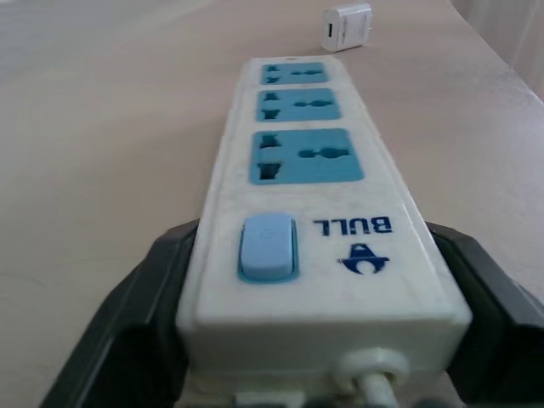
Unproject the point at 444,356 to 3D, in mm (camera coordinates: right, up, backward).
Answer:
(34, -30, -66)

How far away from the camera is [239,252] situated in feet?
0.235

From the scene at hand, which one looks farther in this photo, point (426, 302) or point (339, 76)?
point (339, 76)

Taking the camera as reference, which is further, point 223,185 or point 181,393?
point 223,185

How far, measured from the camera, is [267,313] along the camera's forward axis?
61 millimetres

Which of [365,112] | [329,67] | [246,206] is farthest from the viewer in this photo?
[329,67]

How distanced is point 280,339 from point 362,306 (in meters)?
0.016

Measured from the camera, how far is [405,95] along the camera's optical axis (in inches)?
8.29

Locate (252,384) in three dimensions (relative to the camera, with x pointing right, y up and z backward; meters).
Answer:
(-0.004, -0.038, -0.071)

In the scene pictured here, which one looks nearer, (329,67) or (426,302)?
(426,302)

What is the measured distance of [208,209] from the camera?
0.084 metres

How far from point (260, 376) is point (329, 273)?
0.086ft

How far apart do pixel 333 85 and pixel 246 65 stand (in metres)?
0.055

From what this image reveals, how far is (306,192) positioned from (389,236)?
25mm

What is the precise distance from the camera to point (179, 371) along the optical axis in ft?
0.206

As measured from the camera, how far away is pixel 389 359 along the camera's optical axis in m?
0.065

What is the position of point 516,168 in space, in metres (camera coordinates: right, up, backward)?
(0.108, 0.016, -0.147)

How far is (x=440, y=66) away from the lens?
249mm

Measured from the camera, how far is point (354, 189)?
86mm

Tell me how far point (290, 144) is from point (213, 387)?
72mm

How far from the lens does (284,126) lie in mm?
119

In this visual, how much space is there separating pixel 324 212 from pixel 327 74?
0.347ft

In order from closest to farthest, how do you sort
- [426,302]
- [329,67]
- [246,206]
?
[426,302] → [246,206] → [329,67]
